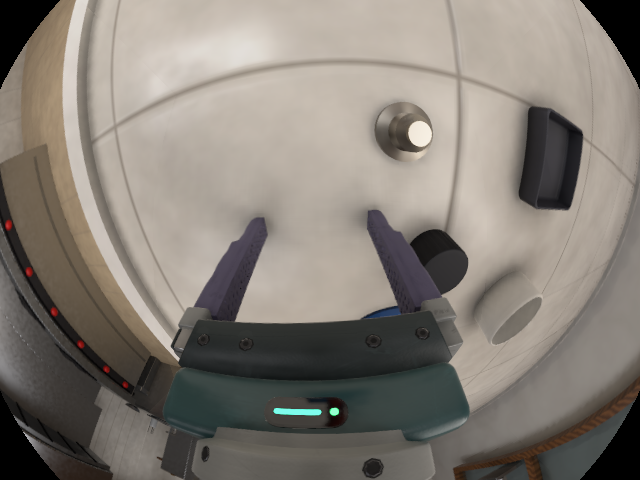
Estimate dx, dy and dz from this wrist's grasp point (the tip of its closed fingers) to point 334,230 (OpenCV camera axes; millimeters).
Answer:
(15, 6, 4)

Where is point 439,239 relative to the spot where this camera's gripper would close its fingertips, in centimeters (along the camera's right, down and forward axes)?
(10.0, 1.3, -1.3)

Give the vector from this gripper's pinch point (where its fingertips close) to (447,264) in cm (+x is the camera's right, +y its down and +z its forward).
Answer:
(10.5, 3.3, -1.9)

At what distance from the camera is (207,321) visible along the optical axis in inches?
2.46

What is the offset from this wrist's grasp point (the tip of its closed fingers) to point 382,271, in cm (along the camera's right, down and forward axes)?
(6.2, 4.3, 2.6)

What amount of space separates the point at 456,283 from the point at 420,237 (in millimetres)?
54

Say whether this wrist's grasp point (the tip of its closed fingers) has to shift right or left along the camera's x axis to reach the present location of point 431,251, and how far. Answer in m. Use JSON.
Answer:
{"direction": "right", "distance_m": 0.090}

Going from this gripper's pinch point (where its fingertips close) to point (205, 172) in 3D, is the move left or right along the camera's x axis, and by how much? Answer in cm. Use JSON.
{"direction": "left", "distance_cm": 8.6}

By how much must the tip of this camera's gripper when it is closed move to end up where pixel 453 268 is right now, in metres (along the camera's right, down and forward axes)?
(0.113, 0.037, -0.017)

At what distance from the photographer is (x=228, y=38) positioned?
93mm

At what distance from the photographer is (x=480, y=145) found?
0.430 ft

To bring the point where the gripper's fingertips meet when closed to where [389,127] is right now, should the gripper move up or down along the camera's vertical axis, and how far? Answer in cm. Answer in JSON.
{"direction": "up", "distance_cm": 6.1}

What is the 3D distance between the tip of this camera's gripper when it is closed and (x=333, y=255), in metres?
0.04

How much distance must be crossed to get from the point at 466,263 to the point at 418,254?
4.5cm

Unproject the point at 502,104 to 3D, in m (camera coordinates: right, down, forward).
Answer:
(0.158, -0.118, 0.109)

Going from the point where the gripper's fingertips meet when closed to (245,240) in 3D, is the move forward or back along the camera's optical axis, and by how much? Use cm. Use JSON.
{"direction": "back", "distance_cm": 3.7}

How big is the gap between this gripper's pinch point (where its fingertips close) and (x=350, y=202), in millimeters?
31

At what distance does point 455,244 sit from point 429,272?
3.2cm

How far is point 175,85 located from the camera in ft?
0.35

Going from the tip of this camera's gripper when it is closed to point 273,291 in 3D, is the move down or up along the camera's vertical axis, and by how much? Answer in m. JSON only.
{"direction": "down", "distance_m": 0.065}
